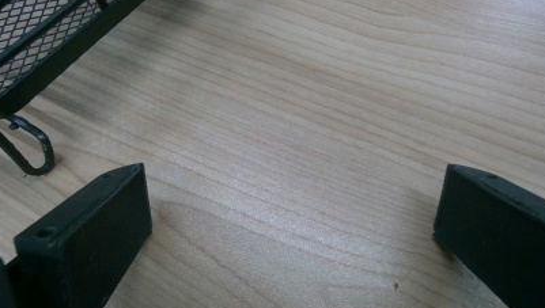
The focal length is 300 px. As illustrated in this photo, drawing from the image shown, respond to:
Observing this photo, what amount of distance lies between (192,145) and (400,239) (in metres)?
0.100

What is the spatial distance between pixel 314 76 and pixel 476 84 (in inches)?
3.27

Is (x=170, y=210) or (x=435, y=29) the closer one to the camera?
(x=170, y=210)

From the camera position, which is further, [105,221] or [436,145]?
[436,145]

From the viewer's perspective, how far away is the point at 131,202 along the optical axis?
8.0cm

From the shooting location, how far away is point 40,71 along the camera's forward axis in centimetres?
11.6

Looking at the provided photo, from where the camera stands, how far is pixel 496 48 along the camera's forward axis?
16.4 centimetres

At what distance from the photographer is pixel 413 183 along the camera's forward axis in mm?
131

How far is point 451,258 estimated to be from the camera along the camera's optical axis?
0.377ft

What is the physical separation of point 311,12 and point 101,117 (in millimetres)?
133

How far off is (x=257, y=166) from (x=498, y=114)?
120 millimetres

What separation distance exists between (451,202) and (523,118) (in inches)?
3.78

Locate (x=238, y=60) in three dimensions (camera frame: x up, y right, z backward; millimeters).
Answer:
(52, -19, -163)

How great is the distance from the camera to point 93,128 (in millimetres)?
144

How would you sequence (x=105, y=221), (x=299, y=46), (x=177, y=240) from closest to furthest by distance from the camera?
(x=105, y=221)
(x=177, y=240)
(x=299, y=46)

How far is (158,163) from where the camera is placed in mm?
136

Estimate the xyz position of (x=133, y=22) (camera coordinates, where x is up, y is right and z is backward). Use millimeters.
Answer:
(80, -84, -176)

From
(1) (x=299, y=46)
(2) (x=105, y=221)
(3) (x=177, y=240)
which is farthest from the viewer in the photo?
(1) (x=299, y=46)

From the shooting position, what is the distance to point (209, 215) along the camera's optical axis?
0.125 meters

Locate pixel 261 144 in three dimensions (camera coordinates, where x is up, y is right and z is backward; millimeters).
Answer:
(4, -5, -140)

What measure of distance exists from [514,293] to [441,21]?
15.8cm

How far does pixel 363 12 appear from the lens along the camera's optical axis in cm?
17.8

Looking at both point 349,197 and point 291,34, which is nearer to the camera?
point 349,197
